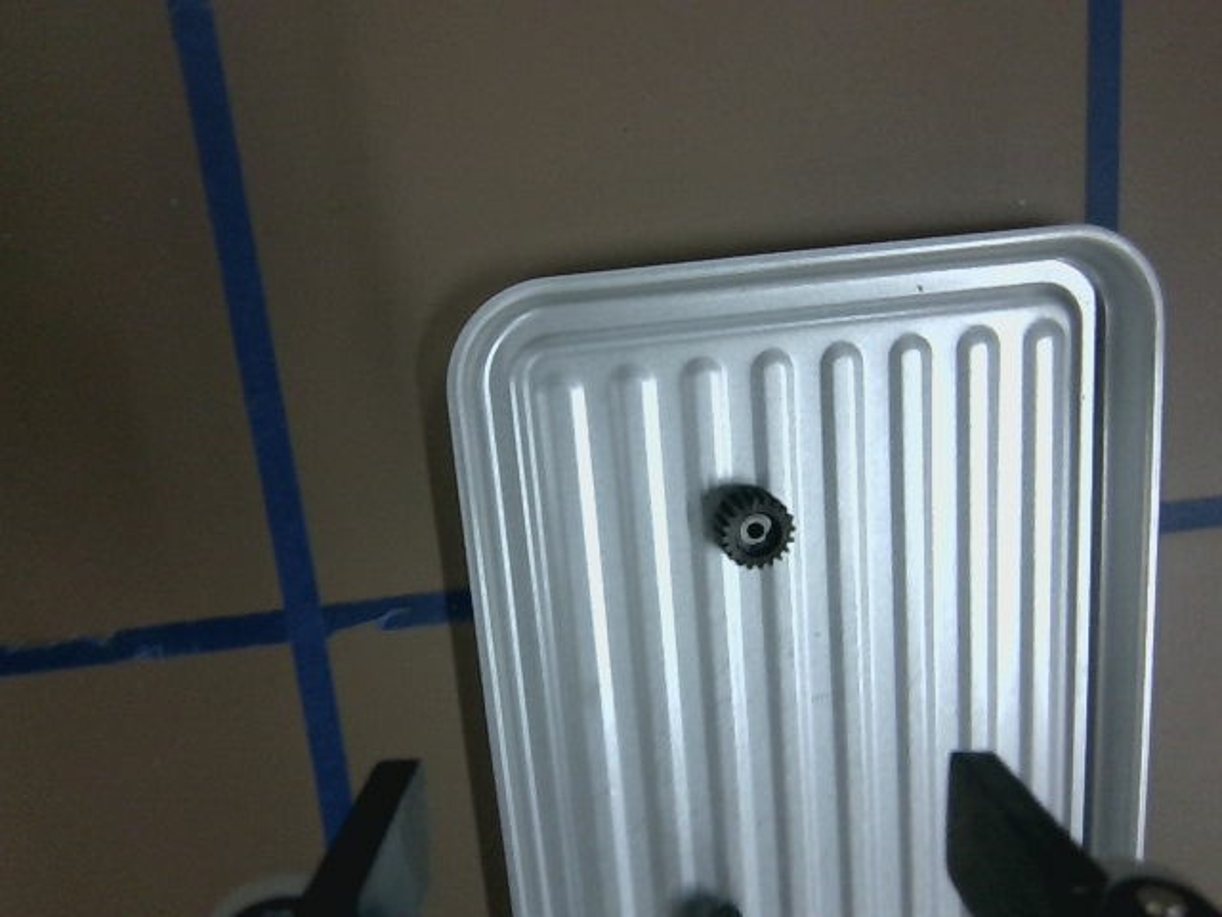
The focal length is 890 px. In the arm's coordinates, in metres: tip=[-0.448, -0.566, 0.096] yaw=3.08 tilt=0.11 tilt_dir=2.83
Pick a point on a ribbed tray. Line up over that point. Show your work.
Ribbed tray: pixel (487, 383)
Spot straight below the gripper: (621, 610)
Error right in the image ≈ -0.036 m
Error up in the image ≈ 0.068 m
Image right, in the arm's axes = (cos(yaw), sin(yaw)) = (cos(3.08), sin(3.08)) = (-0.998, 0.062)
Image up, in the arm's axes = (-sin(yaw), cos(yaw)) = (-0.062, -0.998)
Move = error right * image right + error up * image up = -0.036 * (-0.998, 0.062) + 0.068 * (-0.062, -0.998) = (0.032, -0.070) m
Target = tip + move = (-0.448, -0.566) + (0.032, -0.070) = (-0.416, -0.636) m
Length of the move = sqrt(0.032^2 + (-0.070)^2) = 0.077 m
Already lined up (within 0.02 m)? 0.077 >= 0.02, so no
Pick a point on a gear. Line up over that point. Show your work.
Gear: pixel (749, 528)
Spot straight below the gripper: (621, 610)
Error right in the image ≈ 0.036 m
Error up in the image ≈ 0.024 m
Image right, in the arm's axes = (cos(yaw), sin(yaw)) = (cos(3.08), sin(3.08)) = (-0.998, 0.062)
Image up, in the arm's axes = (-sin(yaw), cos(yaw)) = (-0.062, -0.998)
Move = error right * image right + error up * image up = 0.036 * (-0.998, 0.062) + 0.024 * (-0.062, -0.998) = (-0.037, -0.022) m
Target = tip + move = (-0.448, -0.566) + (-0.037, -0.022) = (-0.485, -0.588) m
Length of the move = sqrt((-0.037)^2 + (-0.022)^2) = 0.043 m
Already lined up (within 0.02 m)? 0.043 >= 0.02, so no
